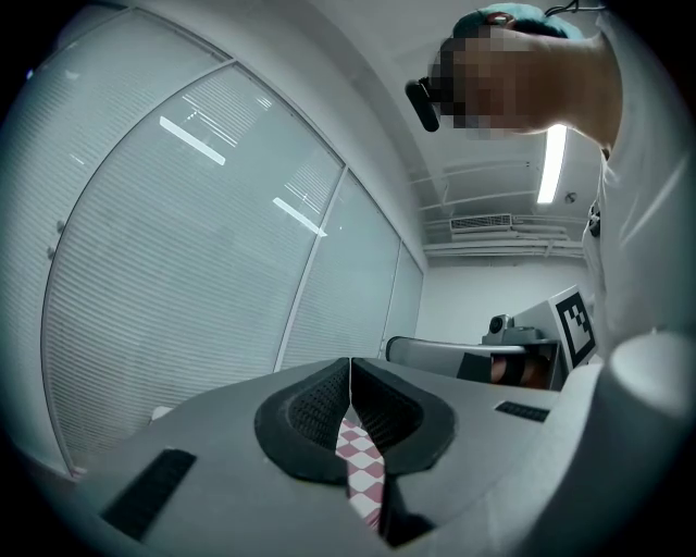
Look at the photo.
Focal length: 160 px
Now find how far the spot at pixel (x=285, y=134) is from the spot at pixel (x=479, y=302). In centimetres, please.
roughly 304.3 cm

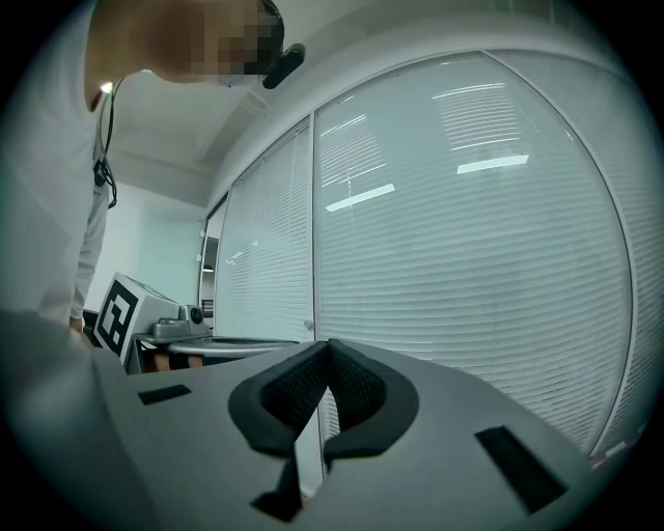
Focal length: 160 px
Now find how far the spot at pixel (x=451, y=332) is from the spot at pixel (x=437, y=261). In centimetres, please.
roughly 17.9 cm

